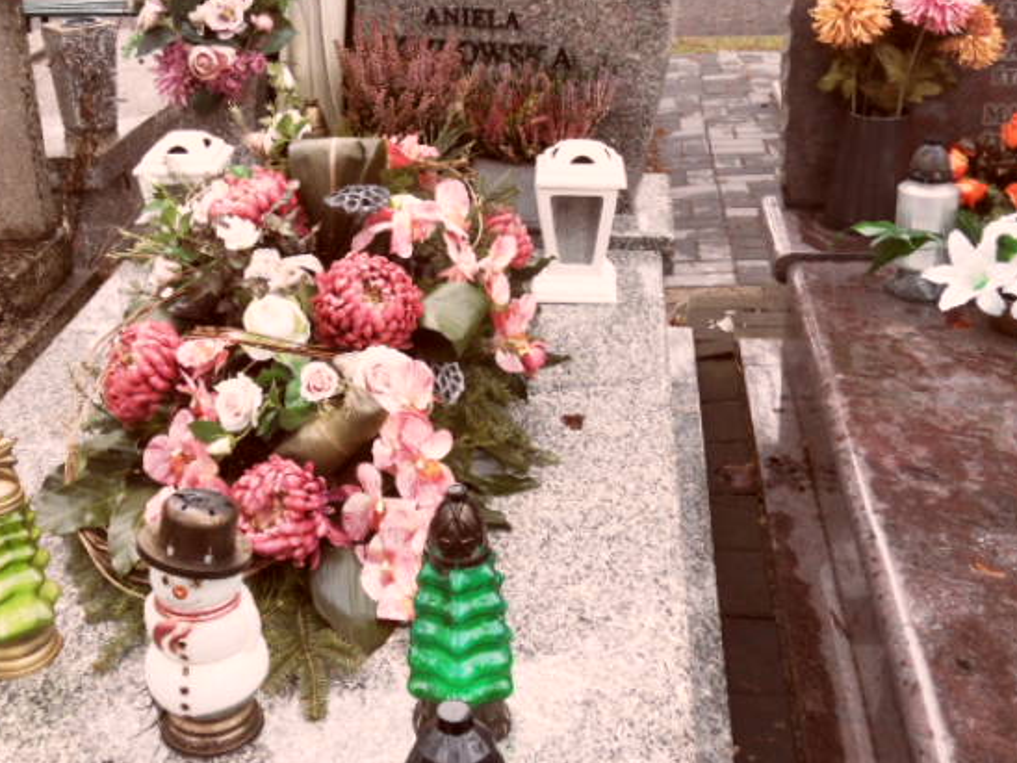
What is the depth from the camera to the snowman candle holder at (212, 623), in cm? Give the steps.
Edge pixels: (200, 488), (210, 758)
True size across the view ≈ 24.4 cm
Size in pixels = √((210 - 200)² + (758 - 488)²) = 270 px
Focal length ≈ 1320 px
Depth = focal length × true size / size in pixels = 1320 × 24.4 / 270 = 119.3 cm
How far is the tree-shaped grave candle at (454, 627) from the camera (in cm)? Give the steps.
Edge pixels: (459, 484), (498, 741)
True size across the view ≈ 26.4 cm
Size in pixels = √((498 - 459)² + (741 - 484)²) = 260 px
Depth = focal length × true size / size in pixels = 1320 × 26.4 / 260 = 134.0 cm
